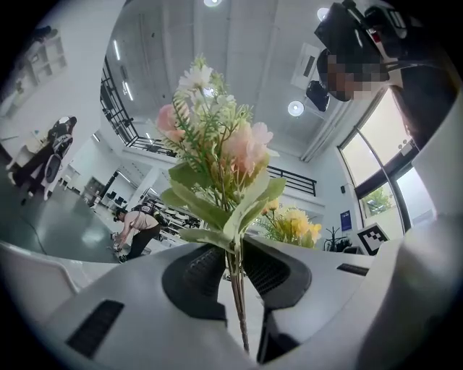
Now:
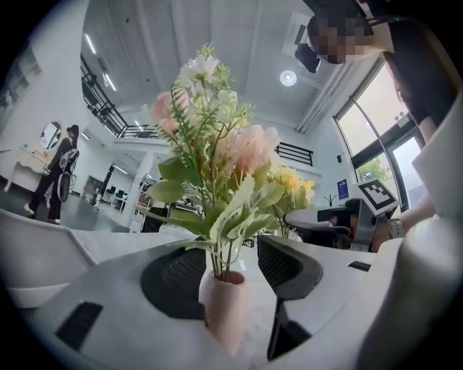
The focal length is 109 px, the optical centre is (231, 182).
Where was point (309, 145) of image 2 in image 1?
[313, 175]
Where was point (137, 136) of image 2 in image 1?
[145, 148]
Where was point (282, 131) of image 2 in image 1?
[287, 160]
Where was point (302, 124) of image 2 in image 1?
[307, 154]
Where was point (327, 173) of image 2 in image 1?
[330, 203]
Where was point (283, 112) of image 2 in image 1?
[288, 141]
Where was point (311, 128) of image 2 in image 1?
[315, 158]
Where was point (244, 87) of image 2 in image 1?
[254, 115]
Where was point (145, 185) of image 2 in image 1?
[146, 199]
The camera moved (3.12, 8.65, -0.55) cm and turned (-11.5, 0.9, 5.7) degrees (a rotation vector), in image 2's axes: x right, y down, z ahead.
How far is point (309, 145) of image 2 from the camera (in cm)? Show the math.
In image 1: (313, 175)
Lens distortion: too large to triangulate
Depth: about 333.5 cm
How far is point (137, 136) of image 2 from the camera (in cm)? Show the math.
In image 1: (145, 148)
Lens distortion: too large to triangulate
Depth: about 307.2 cm
